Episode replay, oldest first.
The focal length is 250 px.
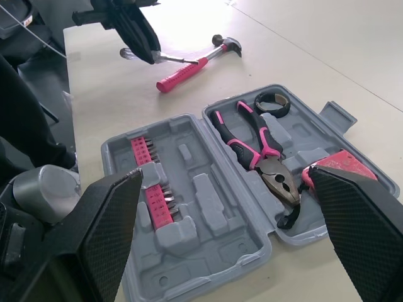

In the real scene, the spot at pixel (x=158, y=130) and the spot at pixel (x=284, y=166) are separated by 15.6 cm, point to point.
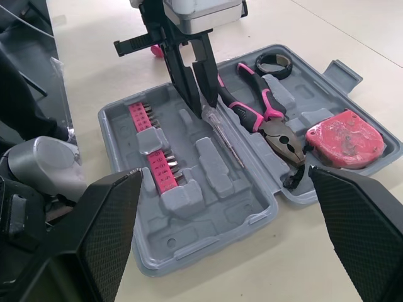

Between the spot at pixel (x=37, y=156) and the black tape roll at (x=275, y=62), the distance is 34.7 cm.
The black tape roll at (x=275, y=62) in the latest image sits 32.1 cm from the camera.
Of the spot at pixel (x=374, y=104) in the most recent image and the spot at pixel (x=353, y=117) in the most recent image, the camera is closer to the spot at pixel (x=353, y=117) in the most recent image.
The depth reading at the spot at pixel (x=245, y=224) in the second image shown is 19.6 cm.
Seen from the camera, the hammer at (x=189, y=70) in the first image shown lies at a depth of 41.3 cm.
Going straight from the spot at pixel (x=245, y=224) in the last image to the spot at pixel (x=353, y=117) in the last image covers 15.4 cm.
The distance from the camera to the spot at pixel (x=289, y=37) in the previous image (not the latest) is 48.2 cm.
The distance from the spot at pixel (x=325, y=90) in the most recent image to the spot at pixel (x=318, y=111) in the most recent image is 3.4 cm.
